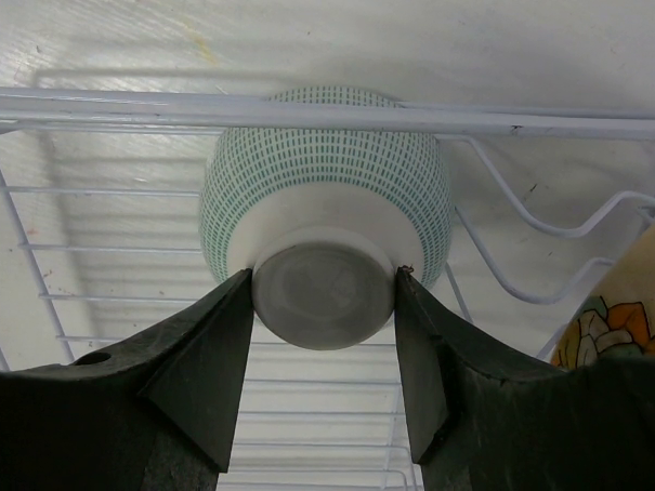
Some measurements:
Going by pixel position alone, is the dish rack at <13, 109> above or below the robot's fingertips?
Above
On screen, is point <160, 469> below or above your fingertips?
Below
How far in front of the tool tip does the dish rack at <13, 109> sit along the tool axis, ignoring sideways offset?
~8.2 centimeters
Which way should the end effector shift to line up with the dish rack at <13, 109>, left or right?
Left
